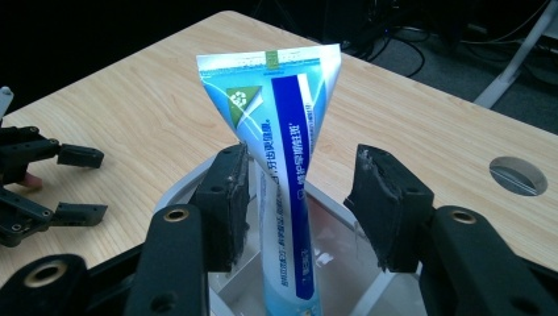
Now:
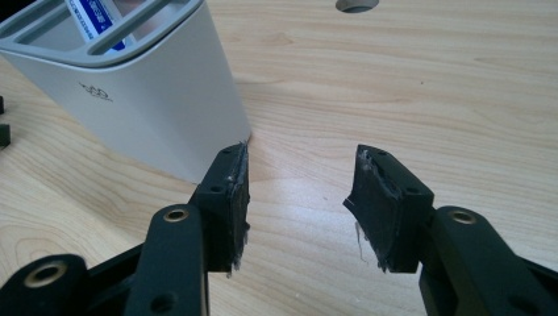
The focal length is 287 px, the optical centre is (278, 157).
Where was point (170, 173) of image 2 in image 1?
out of view
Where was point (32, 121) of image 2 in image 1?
[128, 194]
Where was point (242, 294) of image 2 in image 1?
out of view
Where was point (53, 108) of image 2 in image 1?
[152, 184]
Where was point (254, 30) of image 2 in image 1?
hidden
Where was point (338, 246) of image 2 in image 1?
out of view
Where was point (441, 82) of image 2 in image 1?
out of view
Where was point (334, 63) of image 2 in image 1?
hidden
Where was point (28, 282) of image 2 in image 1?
on the gripper
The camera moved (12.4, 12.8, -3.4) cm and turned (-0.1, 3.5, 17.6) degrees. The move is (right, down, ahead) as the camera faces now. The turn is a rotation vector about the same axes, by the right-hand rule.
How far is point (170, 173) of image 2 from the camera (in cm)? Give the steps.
In image 1: out of view, so can't triangulate
Depth ≈ 22.8 cm
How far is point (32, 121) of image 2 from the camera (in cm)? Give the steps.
In image 1: (128, 194)
Lens distortion: small
With the camera's turn undone = (128, 194) rotated by (0.1, -3.5, -17.6) degrees = (124, 242)
Disparity in y = 242 - 121 = 121 px
Pixels from centre = 242 - 157 = 85 px
Depth = (focal length * move down - pixels from centre * move ahead) / disparity = (287 * 12.8 - 85 * (-3.4)) / 121 = (3673.6 - (-289)) / 121 = 3962.6 / 121 = 32.7 cm
